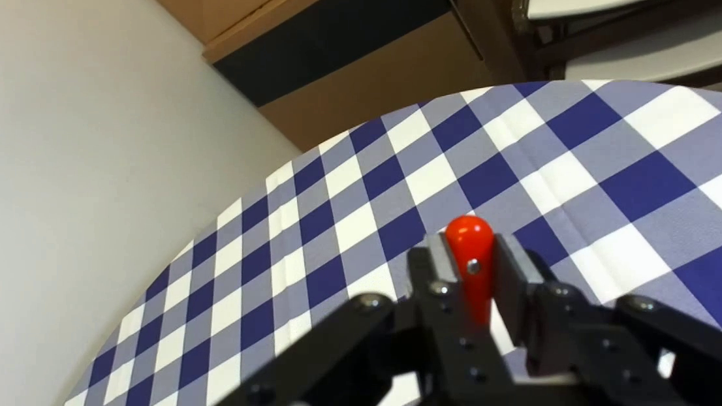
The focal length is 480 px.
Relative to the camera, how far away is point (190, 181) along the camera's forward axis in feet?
3.232

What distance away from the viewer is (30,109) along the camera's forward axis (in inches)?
30.36

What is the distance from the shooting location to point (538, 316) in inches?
4.70

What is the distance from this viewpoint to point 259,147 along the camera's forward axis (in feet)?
3.891

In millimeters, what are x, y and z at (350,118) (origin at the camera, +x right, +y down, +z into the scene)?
(-26, -210, 1197)

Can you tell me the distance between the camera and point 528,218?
0.348 metres

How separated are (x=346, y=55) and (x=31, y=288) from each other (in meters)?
0.709

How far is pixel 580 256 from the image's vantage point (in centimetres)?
30.7

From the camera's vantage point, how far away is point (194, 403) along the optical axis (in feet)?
1.512

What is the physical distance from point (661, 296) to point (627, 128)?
132mm

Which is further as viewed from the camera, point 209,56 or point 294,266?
point 209,56

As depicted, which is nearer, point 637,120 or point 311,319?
point 637,120

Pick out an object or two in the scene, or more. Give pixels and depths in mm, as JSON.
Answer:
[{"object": "wall", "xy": [79, 141], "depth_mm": 821}]

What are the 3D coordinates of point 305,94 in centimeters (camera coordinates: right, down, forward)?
(-13.2, -25.8, 115.5)

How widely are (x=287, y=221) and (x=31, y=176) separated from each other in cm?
46.5

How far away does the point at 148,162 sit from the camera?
91.8 cm

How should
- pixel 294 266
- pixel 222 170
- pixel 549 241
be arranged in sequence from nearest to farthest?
pixel 549 241 < pixel 294 266 < pixel 222 170

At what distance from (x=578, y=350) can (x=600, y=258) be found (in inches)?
9.15
